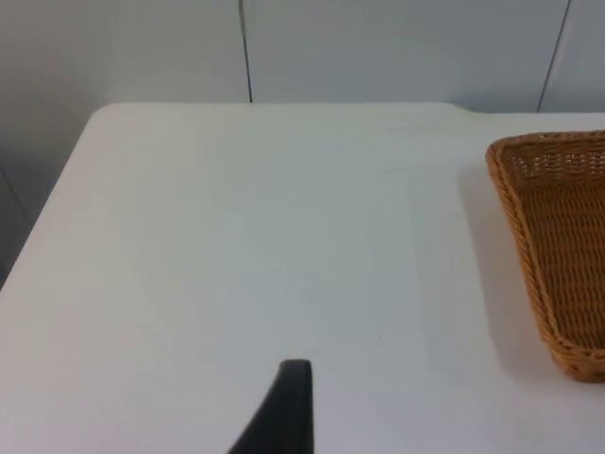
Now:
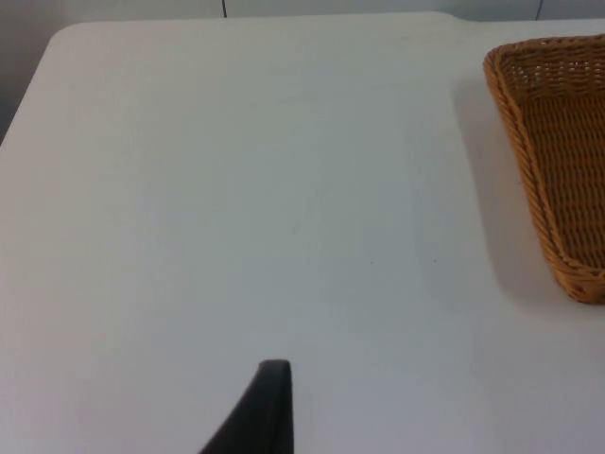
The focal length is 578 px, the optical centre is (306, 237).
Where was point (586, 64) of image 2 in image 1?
[582, 157]
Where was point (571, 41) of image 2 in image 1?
[568, 135]
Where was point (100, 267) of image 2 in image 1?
[126, 329]
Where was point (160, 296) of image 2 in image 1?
[180, 359]
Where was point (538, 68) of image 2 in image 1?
[537, 159]
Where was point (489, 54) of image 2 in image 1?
[491, 146]
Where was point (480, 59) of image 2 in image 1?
[483, 150]
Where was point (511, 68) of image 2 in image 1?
[512, 159]
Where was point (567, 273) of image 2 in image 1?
[562, 353]
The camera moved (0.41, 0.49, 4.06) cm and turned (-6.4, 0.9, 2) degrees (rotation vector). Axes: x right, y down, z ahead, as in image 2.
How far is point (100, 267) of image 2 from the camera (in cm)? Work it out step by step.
In image 1: (126, 329)
Lens distortion: small
With the camera's turn undone = (126, 329) rotated by (6.4, -0.9, -2) degrees = (120, 270)
Shift in x = 120 - 100 = 20 px
Pixels from centre = 120 - 306 = -186 px
Depth = (focal length * move right - pixels from centre * move ahead) / shift = (578 * 0.41 - (-186) * 4.06) / 20 = (236.98 - (-755.16)) / 20 = 992.14 / 20 = 49.6 cm
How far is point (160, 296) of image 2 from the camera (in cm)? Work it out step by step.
In image 1: (180, 359)
Lens distortion: small
With the camera's turn undone = (180, 359) rotated by (6.4, -0.9, -2) degrees = (176, 298)
Shift in x = 176 - 160 = 16 px
Pixels from centre = 176 - 306 = -130 px
Depth = (focal length * move right - pixels from centre * move ahead) / shift = (578 * 0.41 - (-130) * 4.06) / 16 = (236.98 - (-527.8)) / 16 = 764.78 / 16 = 47.8 cm
